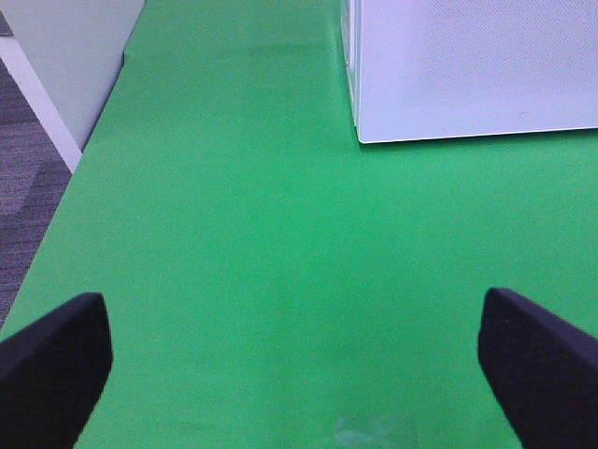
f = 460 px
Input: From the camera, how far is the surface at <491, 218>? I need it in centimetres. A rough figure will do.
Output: That's 46 cm.
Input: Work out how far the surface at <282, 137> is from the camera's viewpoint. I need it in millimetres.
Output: Estimated at 587 mm.
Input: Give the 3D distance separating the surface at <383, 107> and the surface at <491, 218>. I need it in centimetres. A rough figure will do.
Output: That's roughly 16 cm.
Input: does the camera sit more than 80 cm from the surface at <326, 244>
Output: no
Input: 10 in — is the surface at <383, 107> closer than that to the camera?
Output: no
